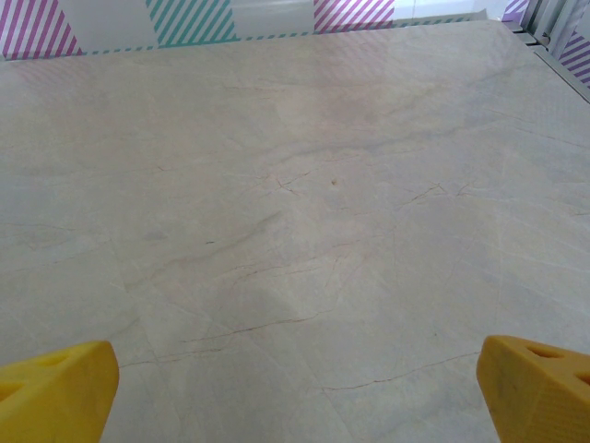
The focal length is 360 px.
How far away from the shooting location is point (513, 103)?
282 mm

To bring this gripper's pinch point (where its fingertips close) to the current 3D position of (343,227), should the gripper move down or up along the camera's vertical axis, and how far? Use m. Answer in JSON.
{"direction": "up", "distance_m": 0.032}

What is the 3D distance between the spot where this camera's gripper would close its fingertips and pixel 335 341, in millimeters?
80

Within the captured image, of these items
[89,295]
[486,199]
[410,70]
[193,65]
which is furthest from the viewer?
[193,65]

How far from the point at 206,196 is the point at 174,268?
55 millimetres

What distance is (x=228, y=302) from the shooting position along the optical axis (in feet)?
0.604

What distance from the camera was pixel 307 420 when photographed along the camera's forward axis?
147mm

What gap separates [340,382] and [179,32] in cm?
39.6

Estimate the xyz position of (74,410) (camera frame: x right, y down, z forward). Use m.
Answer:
(-0.047, 0.041, 0.078)

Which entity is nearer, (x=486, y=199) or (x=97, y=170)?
(x=486, y=199)

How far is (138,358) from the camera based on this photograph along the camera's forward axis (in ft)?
0.550

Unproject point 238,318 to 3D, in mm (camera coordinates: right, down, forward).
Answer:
(-26, 47, 178)

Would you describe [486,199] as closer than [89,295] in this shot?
No

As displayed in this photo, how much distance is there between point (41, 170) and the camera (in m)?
0.260

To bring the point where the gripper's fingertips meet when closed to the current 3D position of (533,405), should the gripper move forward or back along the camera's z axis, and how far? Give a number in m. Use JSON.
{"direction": "back", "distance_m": 0.019}

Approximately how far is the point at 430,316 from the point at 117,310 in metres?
0.156

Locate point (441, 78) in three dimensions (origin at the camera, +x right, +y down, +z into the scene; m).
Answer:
(0.130, -0.125, 0.312)

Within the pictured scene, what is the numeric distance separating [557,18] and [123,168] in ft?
1.506

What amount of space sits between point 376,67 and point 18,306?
1.056ft

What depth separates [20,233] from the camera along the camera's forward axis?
0.728ft

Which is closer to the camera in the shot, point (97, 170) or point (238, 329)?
point (238, 329)

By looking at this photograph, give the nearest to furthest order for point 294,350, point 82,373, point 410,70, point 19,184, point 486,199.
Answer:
point 82,373
point 294,350
point 486,199
point 19,184
point 410,70

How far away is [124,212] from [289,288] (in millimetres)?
119

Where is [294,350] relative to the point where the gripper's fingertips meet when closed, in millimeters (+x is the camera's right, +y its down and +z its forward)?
(0, 23, 74)

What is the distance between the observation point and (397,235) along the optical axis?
8.07 inches

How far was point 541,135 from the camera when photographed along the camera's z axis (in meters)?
0.256

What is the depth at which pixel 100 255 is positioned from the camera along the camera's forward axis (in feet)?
0.680
